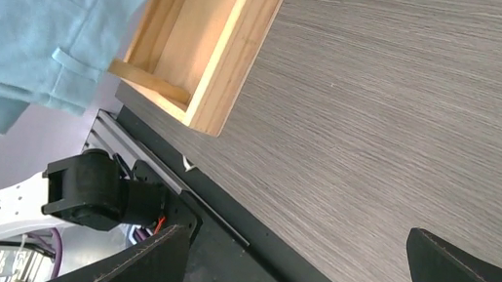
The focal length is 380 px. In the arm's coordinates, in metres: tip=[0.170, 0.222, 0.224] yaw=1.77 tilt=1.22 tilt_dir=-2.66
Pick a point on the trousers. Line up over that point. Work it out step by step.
Trousers: pixel (57, 21)
Going straight down, the gripper lands at: (453, 260)
Error right in the image ~ -0.299 m
Error up in the image ~ 0.233 m
Image right, in the arm's axes = (cos(yaw), sin(yaw)) = (cos(1.77), sin(1.77)) = (-0.198, 0.980)
Image up, in the arm's axes = (-sin(yaw), cos(yaw)) = (-0.980, -0.198)
Move = error right * image right + error up * image up = -0.299 * (-0.198, 0.980) + 0.233 * (-0.980, -0.198) = (-0.169, -0.339) m
Goal = tip + move = (0.170, 0.222) + (-0.169, -0.339) = (0.001, -0.117) m
Length of the move = sqrt((-0.169)**2 + (-0.339)**2) = 0.379 m
Lined up before the move (within 0.02 m)? 0.379 >= 0.02, so no
